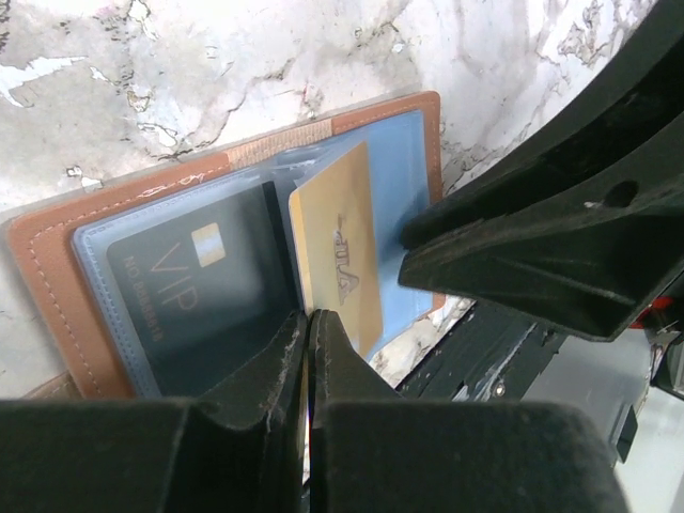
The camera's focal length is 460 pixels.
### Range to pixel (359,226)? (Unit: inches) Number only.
6.6

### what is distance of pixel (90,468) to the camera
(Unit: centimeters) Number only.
3.0

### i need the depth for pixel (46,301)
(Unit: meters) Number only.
0.107

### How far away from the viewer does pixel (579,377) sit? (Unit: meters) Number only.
0.472

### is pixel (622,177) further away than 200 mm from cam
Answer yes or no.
no

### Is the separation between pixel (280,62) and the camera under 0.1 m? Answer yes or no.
no

